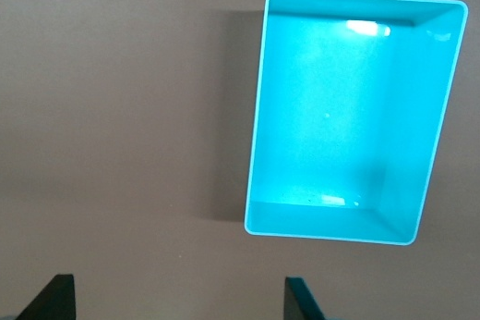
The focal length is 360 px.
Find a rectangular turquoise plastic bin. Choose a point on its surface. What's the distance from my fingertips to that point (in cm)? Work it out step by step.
Where the fingertips would meet: at (182, 285), depth ≈ 16.4 cm
Rectangular turquoise plastic bin: at (356, 67), depth ≈ 53.6 cm
Ahead = object depth - fingertip depth = 53.6 - 16.4 = 37.2 cm
Right of the fingertips ≈ 23.8 cm
Down from the fingertips ≈ -19.1 cm
Straight-line distance = √(ahead² + right² + down²) = √(37.2² + 23.8² + (-19.1)²) = 48.1 cm
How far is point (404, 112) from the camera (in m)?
0.520
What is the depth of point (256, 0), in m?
0.521
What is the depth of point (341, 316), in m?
0.643
